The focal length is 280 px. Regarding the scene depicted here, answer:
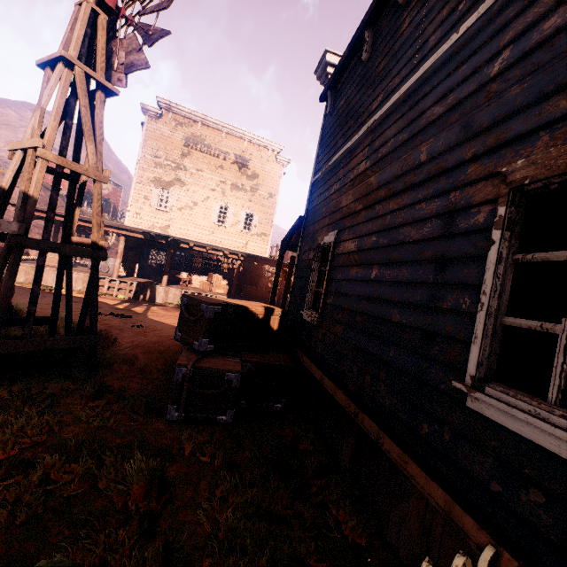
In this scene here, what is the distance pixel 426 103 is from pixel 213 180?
63.4 ft

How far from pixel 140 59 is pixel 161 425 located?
663cm

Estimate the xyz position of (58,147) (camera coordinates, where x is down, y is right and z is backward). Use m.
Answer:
(-33.34, -55.27, -69.50)

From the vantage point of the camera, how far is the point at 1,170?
27.8 meters

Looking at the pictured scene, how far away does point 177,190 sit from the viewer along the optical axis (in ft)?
64.3

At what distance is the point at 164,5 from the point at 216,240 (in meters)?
16.0

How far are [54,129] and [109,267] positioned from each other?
15.2 meters

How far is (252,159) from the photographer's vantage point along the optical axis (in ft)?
70.3

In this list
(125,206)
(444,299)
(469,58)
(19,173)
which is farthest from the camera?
(125,206)

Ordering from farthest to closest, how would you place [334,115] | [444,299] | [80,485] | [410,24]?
1. [334,115]
2. [410,24]
3. [80,485]
4. [444,299]

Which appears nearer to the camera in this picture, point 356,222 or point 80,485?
point 80,485

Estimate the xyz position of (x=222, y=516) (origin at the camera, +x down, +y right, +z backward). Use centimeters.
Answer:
(226, -59, -276)

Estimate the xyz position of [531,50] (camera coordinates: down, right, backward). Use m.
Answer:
(-1.67, 1.78, -2.04)

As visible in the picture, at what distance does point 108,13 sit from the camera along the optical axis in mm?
5555

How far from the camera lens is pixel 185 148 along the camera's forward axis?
1962 cm

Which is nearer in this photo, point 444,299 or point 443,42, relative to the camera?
point 444,299

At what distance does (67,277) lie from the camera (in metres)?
5.98

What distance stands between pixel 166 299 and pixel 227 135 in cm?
1280

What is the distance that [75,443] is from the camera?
339cm

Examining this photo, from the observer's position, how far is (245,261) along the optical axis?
21750mm

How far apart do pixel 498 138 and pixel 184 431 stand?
4775 mm

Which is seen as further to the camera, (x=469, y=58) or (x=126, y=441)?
(x=126, y=441)

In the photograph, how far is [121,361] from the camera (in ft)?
19.5
